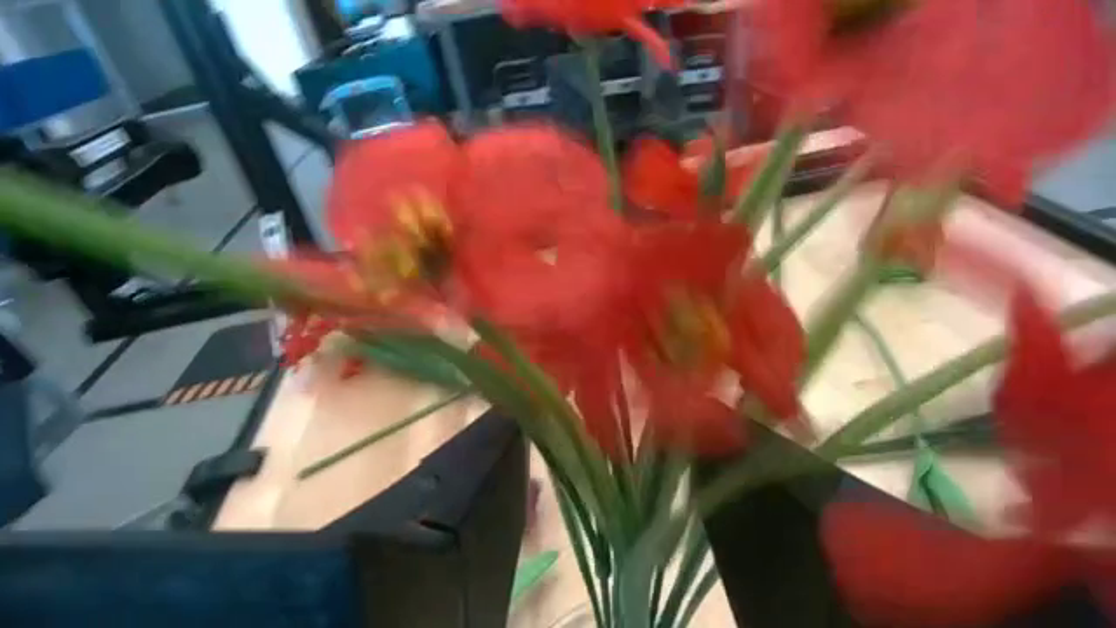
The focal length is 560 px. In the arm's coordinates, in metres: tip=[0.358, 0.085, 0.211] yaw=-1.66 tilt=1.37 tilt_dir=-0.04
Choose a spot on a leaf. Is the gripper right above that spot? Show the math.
Leaf: at (536, 566)
Where the gripper would land: (614, 413)
Gap right in the image: about -0.073 m
Gap up in the image: about 0.112 m (measured in the arm's xy plane; from this camera angle, the point appears below the landing spot)
Image right, in the arm's axes = (cos(yaw), sin(yaw)) = (cos(-1.66), sin(-1.66)) = (-0.089, -0.996)
Image up, in the arm's axes = (-sin(yaw), cos(yaw)) = (0.996, -0.089)
Move = gap right * image right + gap up * image up = -0.073 * (-0.089, -0.996) + 0.112 * (0.996, -0.089) = (0.118, 0.063) m
New position = tip + move = (0.358, 0.085) + (0.118, 0.063) = (0.476, 0.148) m
Length of the move = sqrt(0.118^2 + 0.063^2) = 0.134 m
Lined up (within 0.02 m)? 0.134 >= 0.02, so no
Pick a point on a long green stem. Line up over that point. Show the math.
Long green stem: at (595, 103)
Where the gripper would land: (614, 413)
Gap right in the image: about 0.012 m (measured in the arm's xy plane; from this camera angle, the point appears left of the landing spot)
Gap up in the image: about 0.353 m
Image right, in the arm's axes = (cos(yaw), sin(yaw)) = (cos(-1.66), sin(-1.66)) = (-0.089, -0.996)
Image up, in the arm's axes = (-sin(yaw), cos(yaw)) = (0.996, -0.089)
Move = gap right * image right + gap up * image up = 0.012 * (-0.089, -0.996) + 0.353 * (0.996, -0.089) = (0.351, -0.043) m
New position = tip + move = (0.358, 0.085) + (0.351, -0.043) = (0.709, 0.042) m
Length of the move = sqrt(0.351^2 + (-0.043)^2) = 0.354 m
Lined up to begin with (within 0.02 m)? 0.354 >= 0.02, so no
